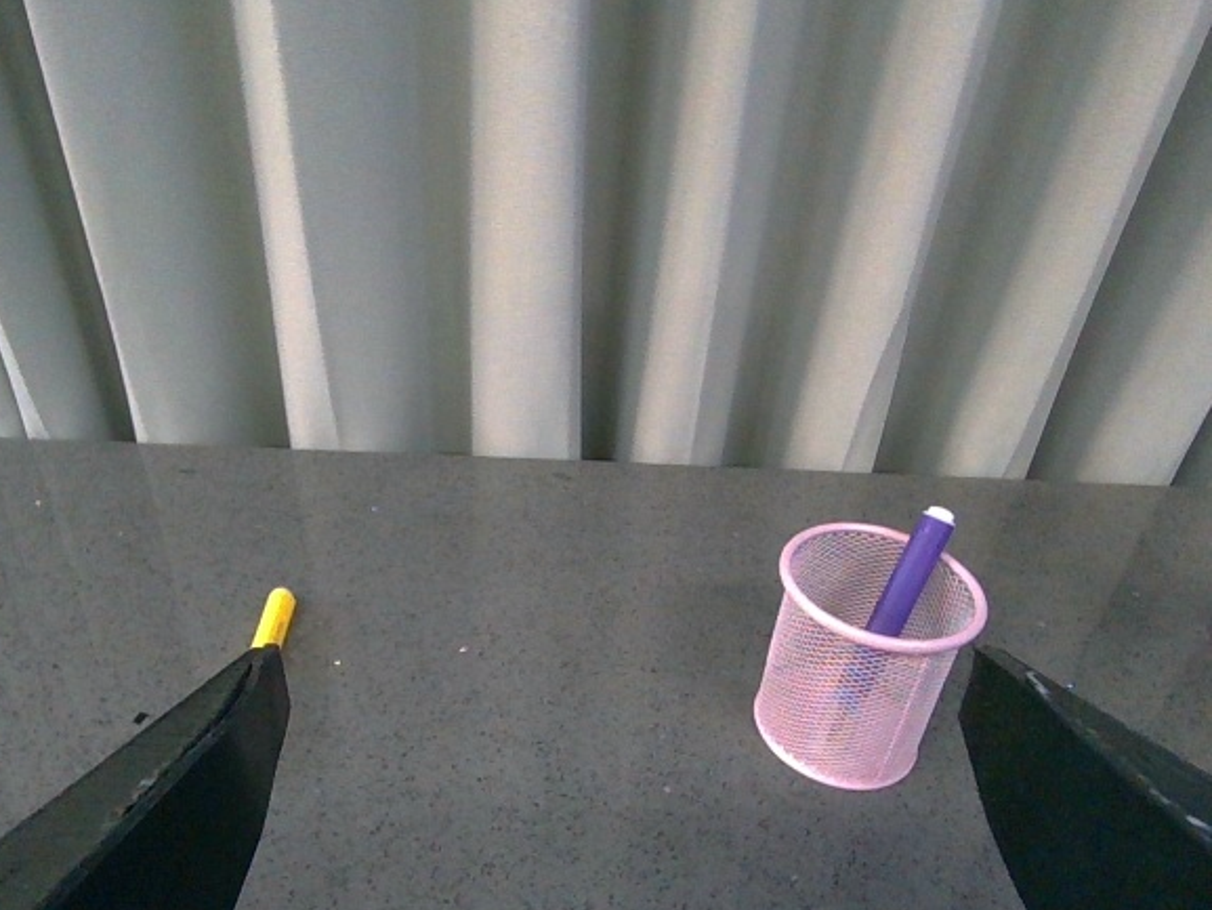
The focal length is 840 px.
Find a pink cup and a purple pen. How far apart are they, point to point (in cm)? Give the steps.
Pink cup: at (845, 700), depth: about 36.9 cm
Purple pen: at (914, 566), depth: about 38.6 cm
Difference across the image: about 7.0 cm
Depth difference = 38.6 - 36.9 = 1.7 cm
Distance = sqrt(difference across the image^2 + depth difference^2) = sqrt(7.0^2 + 1.7^2) = 7.2 cm
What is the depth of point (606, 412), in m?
0.683
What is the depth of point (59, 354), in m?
0.636
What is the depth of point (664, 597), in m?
0.519
